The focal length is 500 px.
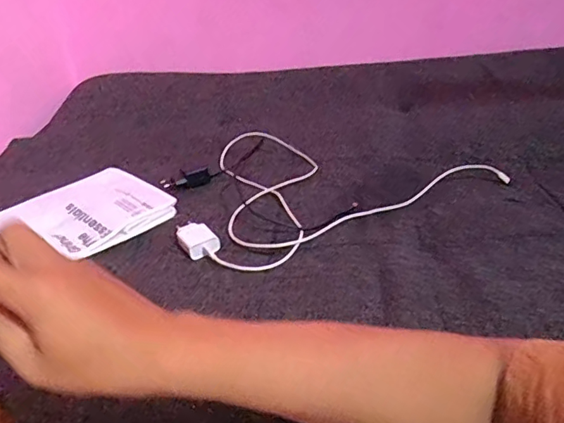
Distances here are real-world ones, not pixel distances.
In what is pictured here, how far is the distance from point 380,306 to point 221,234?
0.25m

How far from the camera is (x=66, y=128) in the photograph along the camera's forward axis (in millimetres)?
1151

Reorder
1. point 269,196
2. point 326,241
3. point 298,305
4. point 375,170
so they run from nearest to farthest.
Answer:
point 298,305, point 326,241, point 269,196, point 375,170

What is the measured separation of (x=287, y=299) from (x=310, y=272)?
0.175 ft

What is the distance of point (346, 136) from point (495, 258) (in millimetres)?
543

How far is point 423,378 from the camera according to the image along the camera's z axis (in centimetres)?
32.8

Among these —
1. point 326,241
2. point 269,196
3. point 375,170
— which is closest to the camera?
point 326,241

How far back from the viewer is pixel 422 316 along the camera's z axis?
554 mm

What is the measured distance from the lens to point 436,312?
553 millimetres

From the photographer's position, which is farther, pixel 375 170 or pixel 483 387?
pixel 375 170

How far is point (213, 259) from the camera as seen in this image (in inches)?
25.94

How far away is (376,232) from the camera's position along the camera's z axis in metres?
0.68

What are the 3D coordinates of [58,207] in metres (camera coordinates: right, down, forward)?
(-0.348, -0.006, 0.790)

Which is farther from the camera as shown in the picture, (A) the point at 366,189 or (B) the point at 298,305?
(A) the point at 366,189

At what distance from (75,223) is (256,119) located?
504mm

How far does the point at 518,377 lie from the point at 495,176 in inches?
21.88

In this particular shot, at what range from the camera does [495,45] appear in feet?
3.89

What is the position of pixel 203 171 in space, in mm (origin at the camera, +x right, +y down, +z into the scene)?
(-132, -68, 844)

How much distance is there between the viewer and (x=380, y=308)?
22.31 inches

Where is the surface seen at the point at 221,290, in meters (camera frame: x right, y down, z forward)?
(-0.075, 0.098, 0.618)

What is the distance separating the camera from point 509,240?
634mm

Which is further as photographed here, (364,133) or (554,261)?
(364,133)

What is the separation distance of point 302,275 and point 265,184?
0.806 feet
